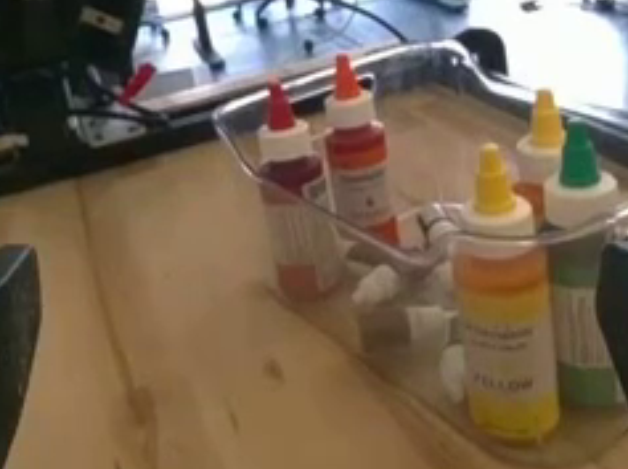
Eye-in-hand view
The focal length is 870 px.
Q: is a 0.6 inches opening between the fingers too small for the red-labelled bottle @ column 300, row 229?
A: Yes.
Q: With the green cap @ column 584, row 173 as the goal, is the required motion of the red-labelled bottle to the left or to the right in the image?
A: right
